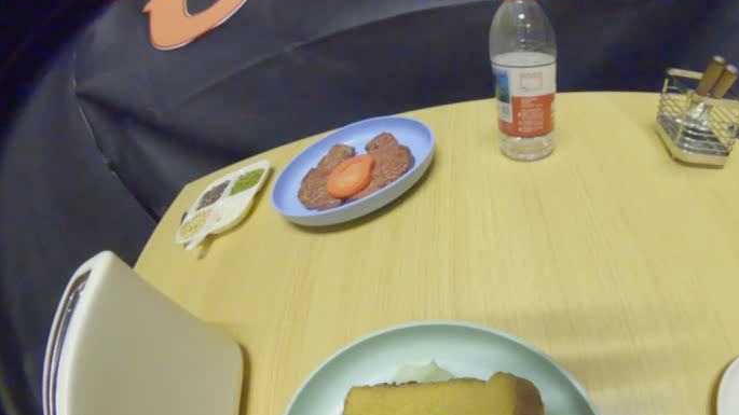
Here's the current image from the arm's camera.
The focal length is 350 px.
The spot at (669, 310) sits 16 cm from the camera.
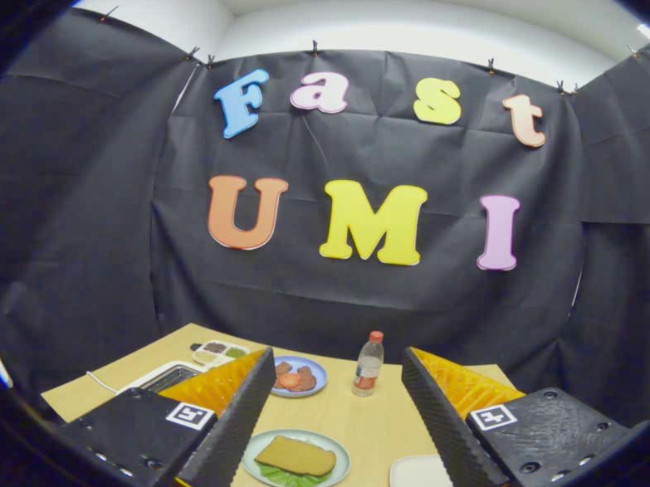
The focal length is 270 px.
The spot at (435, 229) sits 88 cm from the camera.
